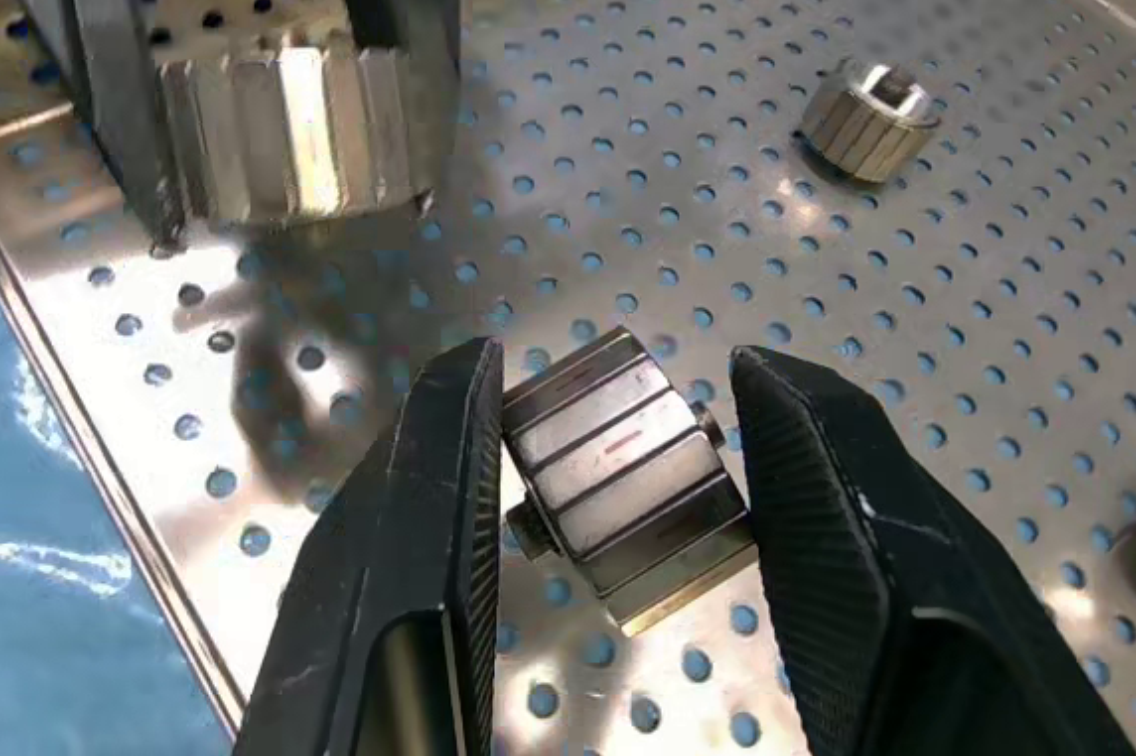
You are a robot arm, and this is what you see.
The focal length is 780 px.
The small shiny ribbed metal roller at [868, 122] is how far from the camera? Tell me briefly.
Estimated at 9 inches.

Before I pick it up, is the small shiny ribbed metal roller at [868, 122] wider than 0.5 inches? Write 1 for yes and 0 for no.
1

